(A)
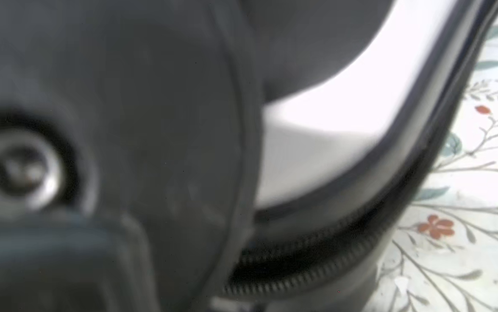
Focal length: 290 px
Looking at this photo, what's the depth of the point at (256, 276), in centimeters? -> 8.0
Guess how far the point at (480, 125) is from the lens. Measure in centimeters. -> 23.0
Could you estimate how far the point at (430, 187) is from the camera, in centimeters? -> 20.8
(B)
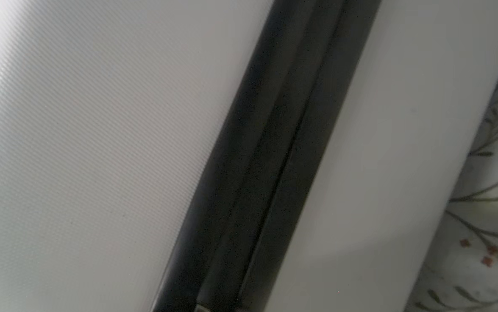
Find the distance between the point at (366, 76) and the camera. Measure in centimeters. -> 11.4
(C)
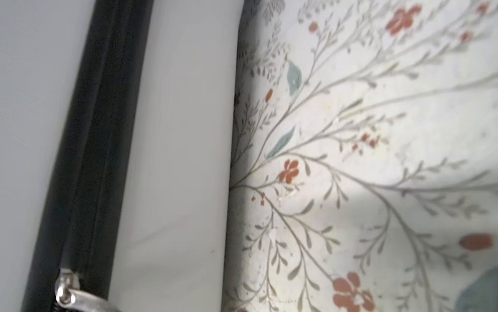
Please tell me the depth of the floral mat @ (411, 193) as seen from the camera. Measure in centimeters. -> 13.5
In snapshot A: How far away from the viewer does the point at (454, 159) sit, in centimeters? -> 21.8
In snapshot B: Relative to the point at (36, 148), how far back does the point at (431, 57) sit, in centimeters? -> 5.2
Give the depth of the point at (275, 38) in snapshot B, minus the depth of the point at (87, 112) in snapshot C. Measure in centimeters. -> -4.3
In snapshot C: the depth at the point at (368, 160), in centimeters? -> 15.4
